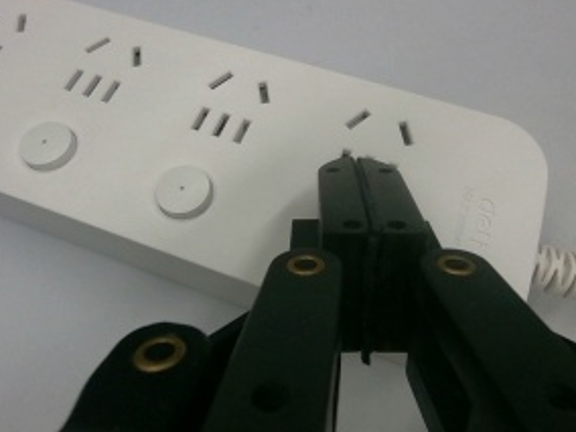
From the camera's viewpoint, the farther of the spot at (335,228) and the power strip seen at (145,106) is the power strip seen at (145,106).
Judging by eye, the spot at (556,134) is 5.9 inches from the camera.
Along the camera's viewing axis, the spot at (459,430) is 2.5 inches out.
The actual distance between the spot at (248,1) and the power strip seen at (145,106) is close to 3.5 inches.
A string stretched from the spot at (90,232) to the spot at (335,228) would measure 3.0 inches.
Of the spot at (360,404) and the spot at (248,1), the one farther from the camera is the spot at (248,1).
The image puts the spot at (17,171) at a depth of 4.9 inches.
The camera sees the spot at (90,232) at a depth of 4.9 inches.
